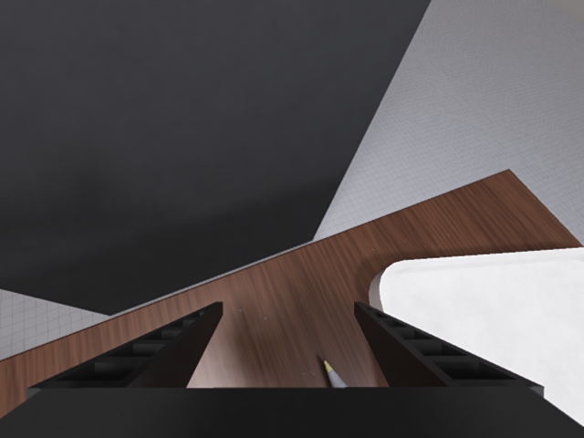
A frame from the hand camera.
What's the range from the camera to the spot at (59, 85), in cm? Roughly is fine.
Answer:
Close to 31 cm.
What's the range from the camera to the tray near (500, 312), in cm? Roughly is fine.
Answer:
Close to 27 cm.
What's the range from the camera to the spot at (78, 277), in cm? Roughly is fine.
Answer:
Close to 70 cm.
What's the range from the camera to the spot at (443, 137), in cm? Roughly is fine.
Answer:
Close to 182 cm.
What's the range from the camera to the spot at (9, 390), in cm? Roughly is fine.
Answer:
Close to 20 cm.
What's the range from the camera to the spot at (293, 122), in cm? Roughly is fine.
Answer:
Close to 53 cm.
